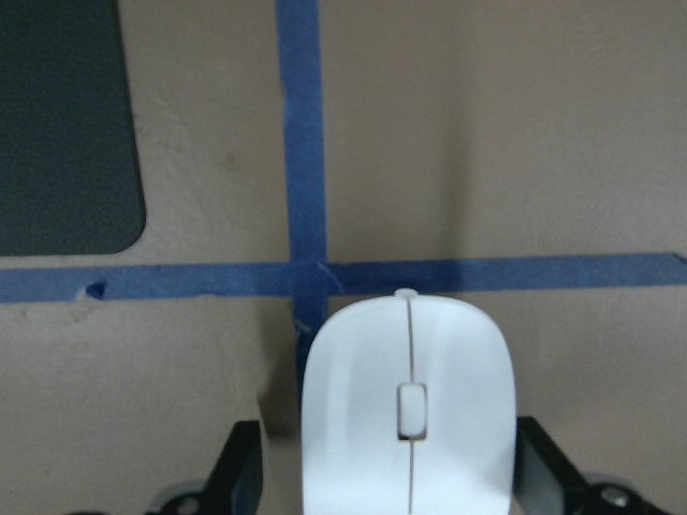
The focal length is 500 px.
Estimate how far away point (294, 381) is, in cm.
15.0
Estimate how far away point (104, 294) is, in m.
0.138
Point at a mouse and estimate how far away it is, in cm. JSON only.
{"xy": [409, 417], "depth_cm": 12.7}
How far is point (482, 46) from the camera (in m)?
0.120
